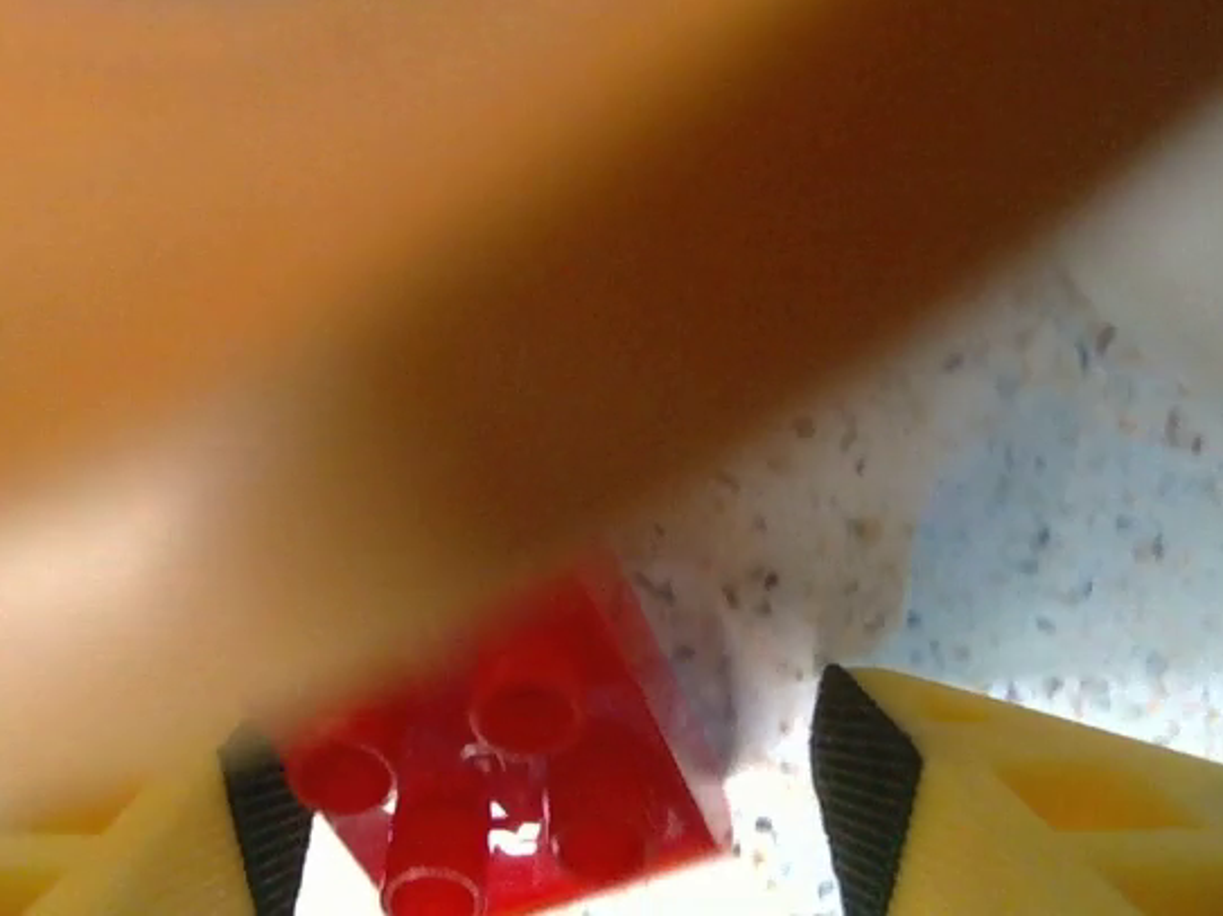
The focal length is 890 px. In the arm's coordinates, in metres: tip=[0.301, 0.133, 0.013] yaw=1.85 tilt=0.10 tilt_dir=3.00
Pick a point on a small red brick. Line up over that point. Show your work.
Small red brick: at (504, 759)
Going straight down, the gripper lands at: (567, 711)
Error right in the image ≈ -0.006 m
Error up in the image ≈ 0.003 m
Image right, in the arm's axes = (cos(yaw), sin(yaw)) = (cos(1.85), sin(1.85)) = (-0.276, 0.961)
Image up, in the arm's axes = (-sin(yaw), cos(yaw)) = (-0.961, -0.276)
Move = error right × image right + error up × image up = -0.006 × (-0.276, 0.961) + 0.003 × (-0.961, -0.276) = (-0.001, -0.007) m
Goal = tip + move = (0.301, 0.133) + (-0.001, -0.007) = (0.300, 0.126) m
Distance to move = √((-0.001)² + (-0.007)²) = 0.007 m
Lined up before the move (within 0.02 m)? 0.007 < 0.02, so yes
